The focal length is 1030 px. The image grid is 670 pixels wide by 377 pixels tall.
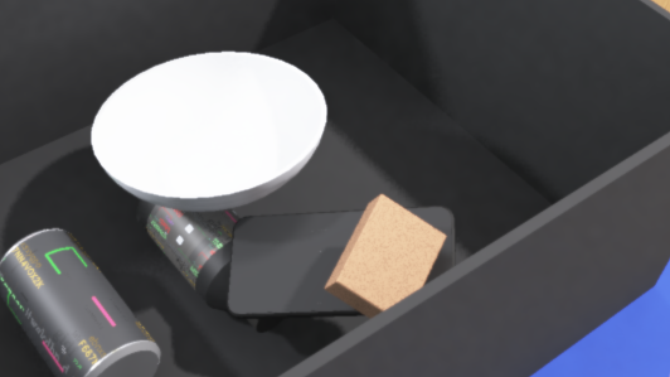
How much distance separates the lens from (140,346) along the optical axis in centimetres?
67.2

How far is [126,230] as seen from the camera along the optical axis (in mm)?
809

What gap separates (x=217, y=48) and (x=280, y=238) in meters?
0.271

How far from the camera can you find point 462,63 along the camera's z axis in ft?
2.933

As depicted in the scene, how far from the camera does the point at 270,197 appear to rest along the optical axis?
0.850 metres

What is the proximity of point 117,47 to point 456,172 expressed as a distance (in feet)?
1.003

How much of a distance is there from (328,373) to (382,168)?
1.304ft

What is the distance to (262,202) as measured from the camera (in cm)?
84.6

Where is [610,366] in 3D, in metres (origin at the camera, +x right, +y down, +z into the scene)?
(0.202, 0.130, 0.785)

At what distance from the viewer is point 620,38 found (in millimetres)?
749

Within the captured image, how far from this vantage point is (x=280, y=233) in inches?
28.43

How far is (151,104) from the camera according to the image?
0.799 m

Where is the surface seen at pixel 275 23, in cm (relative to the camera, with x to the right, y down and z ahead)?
(-5.6, -15.4, 96.0)

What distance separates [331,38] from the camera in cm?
99.5

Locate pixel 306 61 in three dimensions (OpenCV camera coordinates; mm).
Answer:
(-27, -120, 969)
